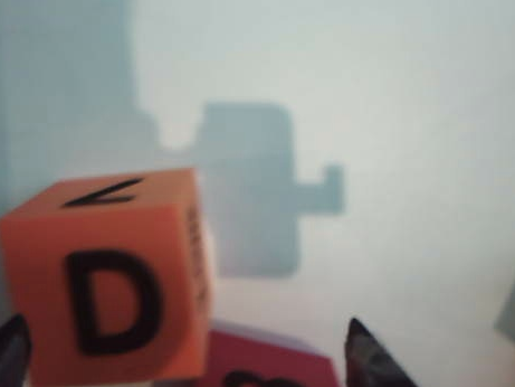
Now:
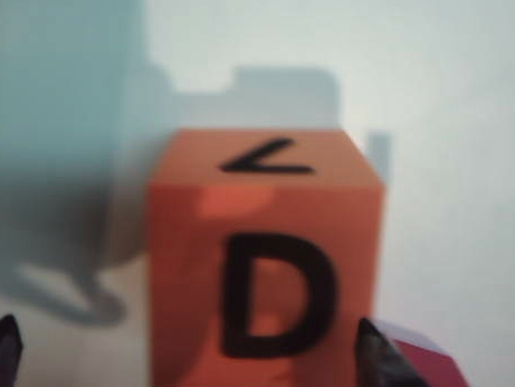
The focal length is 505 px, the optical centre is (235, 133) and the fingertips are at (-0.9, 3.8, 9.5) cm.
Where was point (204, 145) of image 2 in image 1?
[67, 191]
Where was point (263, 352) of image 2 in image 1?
[114, 348]
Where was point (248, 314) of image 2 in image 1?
[94, 318]
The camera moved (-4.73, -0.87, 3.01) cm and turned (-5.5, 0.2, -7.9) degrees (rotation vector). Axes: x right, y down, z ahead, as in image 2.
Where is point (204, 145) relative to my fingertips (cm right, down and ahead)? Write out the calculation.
Same point in image 1: (67, 191)
Lens distortion: small
Without the rotation = (67, 191) rotated by (5.5, -0.2, 7.9) degrees = (63, 119)
Shift in x = 63 − 204 = -141 px
Pixels from centre = 63 − 235 = -172 px
Depth = (focal length × move right − pixels from centre × move ahead) / shift = (505 × (-4.73) − (-172) × 3.01) / (-141) = (-2388.65 − (-517.72)) / (-141) = -1870.93 / (-141) = 13.3 cm
Right of the camera = (x − centre x) × depth / focal length = (204 − 235) × 13.3 / 505 = -0.8 cm
Down from the camera = (y − centre y) × depth / focal length = (145 − 133) × 13.3 / 505 = 0.3 cm
Offset = (right, down, depth) − fingertips = (-0.8, 0.3, 13.3) − (-0.9, 3.8, 9.5) = (0.1, -3.5, 3.8) cm
If I closed now, would that point be between the fingertips? no
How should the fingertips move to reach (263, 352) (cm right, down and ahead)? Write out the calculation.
Same point in image 1: (114, 348)
Lens distortion: small
Without the rotation = (114, 348) rotated by (5.5, -0.2, 7.9) degrees = (92, 275)
Shift in x = 92 − 263 = -171 px
Pixels from centre = 92 − 235 = -143 px
Depth = (focal length × move right − pixels from centre × move ahead) / shift = (505 × (-4.73) − (-143) × 3.01) / (-171) = (-2388.65 − (-430.43)) / (-171) = -1958.22 / (-171) = 11.5 cm
Right of the camera = (x − centre x) × depth / focal length = (263 − 235) × 11.5 / 505 = 0.6 cm
Down from the camera = (y − centre y) × depth / focal length = (352 − 133) × 11.5 / 505 = 5.0 cm
Offset = (right, down, depth) − fingertips = (0.6, 5.0, 11.5) − (-0.9, 3.8, 9.5) = (1.5, 1.2, 2.0) cm
If I closed now, would that point be between the fingertips? no
